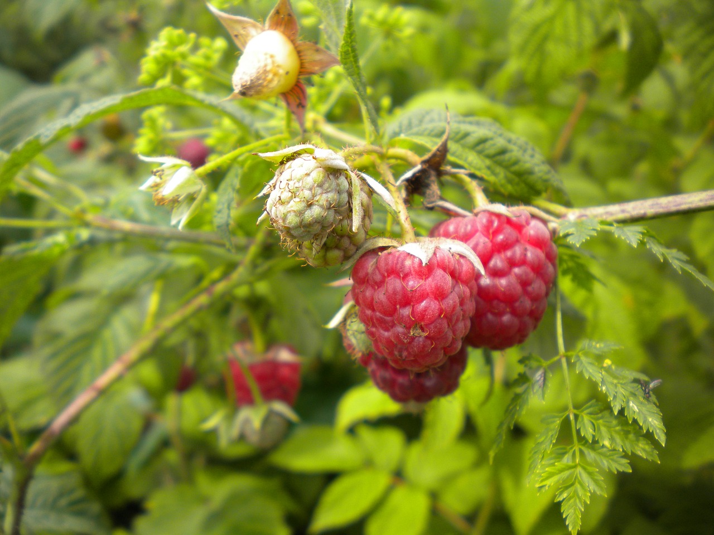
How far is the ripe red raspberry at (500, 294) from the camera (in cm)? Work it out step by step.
Endpoints: (492, 210), (492, 350)
Physical size ≈ 2.0 cm
Apparent size = 350 - 210 = 140 px
Focal length ≈ 630 px
Depth = focal length · physical size / apparent size = 630 · 2.0 / 140 = 9.0 cm
